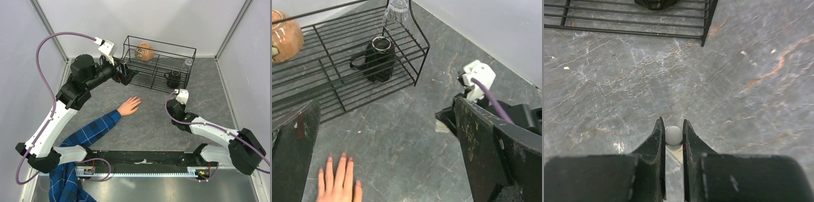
Q: In this image, is the nails near (x=343, y=155) less than 20 centimetres from the tips of the fingers?
A: no
